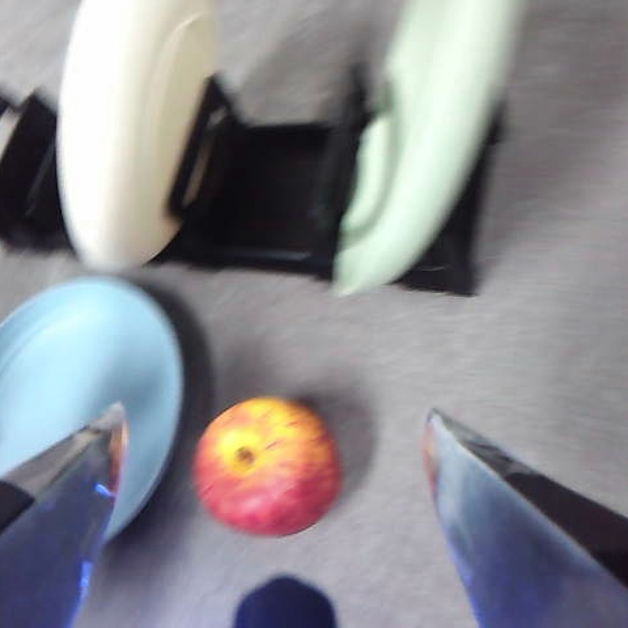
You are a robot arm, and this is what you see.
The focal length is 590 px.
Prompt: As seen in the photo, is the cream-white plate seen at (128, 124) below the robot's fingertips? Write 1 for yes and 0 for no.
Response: 0

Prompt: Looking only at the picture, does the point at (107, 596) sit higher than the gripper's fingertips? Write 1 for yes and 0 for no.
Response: 0

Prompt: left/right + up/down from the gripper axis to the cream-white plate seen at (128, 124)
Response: Left: 7.0 cm; up: 5.4 cm

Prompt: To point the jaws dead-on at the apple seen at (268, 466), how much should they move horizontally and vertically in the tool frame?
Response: Left: 0.3 cm; down: 9.9 cm

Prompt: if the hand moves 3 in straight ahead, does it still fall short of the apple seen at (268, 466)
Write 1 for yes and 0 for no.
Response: 1

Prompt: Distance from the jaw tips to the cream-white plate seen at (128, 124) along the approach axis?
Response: 18.3 cm

